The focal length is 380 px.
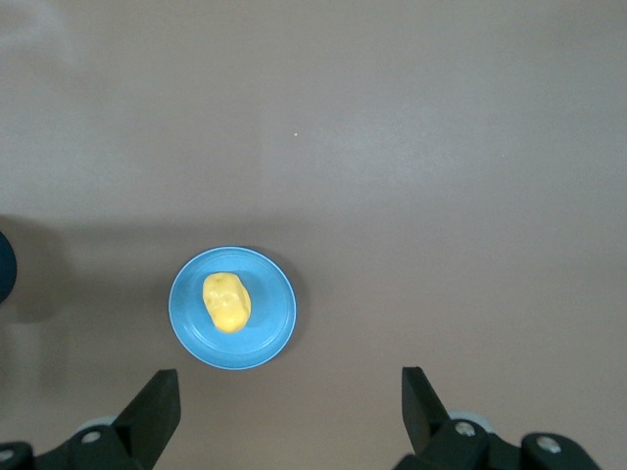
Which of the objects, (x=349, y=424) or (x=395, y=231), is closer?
(x=395, y=231)

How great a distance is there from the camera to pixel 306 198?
58.0 centimetres

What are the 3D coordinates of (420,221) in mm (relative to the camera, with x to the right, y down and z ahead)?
(161, -23, 582)

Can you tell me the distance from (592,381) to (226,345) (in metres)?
0.597

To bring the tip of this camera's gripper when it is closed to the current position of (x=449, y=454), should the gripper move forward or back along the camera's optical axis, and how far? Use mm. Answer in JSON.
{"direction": "back", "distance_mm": 71}

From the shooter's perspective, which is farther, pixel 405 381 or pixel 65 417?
pixel 65 417

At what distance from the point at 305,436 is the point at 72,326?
0.424 metres

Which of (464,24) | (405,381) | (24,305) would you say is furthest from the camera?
(24,305)

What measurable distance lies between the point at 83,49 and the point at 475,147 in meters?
0.599

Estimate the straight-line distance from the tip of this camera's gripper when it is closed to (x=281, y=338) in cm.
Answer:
44.5

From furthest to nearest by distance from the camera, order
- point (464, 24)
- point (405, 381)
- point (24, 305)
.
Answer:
point (24, 305) → point (464, 24) → point (405, 381)

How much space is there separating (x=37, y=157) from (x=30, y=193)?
58mm

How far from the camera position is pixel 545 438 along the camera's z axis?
9.6cm

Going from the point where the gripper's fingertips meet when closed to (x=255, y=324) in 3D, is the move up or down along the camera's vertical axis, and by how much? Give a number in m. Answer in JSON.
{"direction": "down", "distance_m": 0.081}

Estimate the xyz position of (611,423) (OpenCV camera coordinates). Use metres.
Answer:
(0.488, 0.309, 0.621)

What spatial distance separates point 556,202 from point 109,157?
2.255 feet

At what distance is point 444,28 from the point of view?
1.783 ft

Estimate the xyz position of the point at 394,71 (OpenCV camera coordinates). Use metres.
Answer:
(0.115, -0.241, 0.552)

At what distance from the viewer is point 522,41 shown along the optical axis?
0.544 meters

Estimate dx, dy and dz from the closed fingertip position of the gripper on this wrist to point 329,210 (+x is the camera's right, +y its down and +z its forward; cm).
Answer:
(3.2, -10.0, 41.8)

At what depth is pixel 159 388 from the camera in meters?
0.131

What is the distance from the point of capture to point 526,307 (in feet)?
1.961

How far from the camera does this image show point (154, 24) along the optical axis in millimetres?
549

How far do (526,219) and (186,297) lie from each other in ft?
1.772

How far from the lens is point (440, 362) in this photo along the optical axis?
2.010ft

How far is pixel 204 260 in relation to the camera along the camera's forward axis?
0.584 meters

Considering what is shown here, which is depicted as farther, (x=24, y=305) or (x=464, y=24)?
(x=24, y=305)
